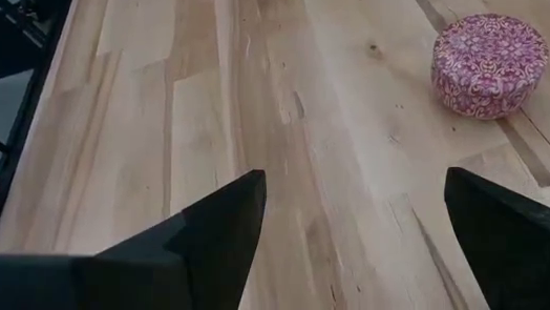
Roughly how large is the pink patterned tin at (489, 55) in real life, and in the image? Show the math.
True size ≈ 6.4 cm
Opposite edges: (478, 117), (498, 14)
Size in the image = √((498 - 478)² + (117 - 14)²) = 105 px
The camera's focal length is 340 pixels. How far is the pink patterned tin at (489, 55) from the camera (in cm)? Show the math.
Distance = focal length · true size / size in the image = 340 · 6.4 / 105 = 20.7 cm
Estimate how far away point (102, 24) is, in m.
0.374
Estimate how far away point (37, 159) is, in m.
0.282
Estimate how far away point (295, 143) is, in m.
0.237
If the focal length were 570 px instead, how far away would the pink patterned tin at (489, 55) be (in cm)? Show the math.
Distance = focal length · true size / size in the image = 570 · 6.4 / 105 = 34.7 cm
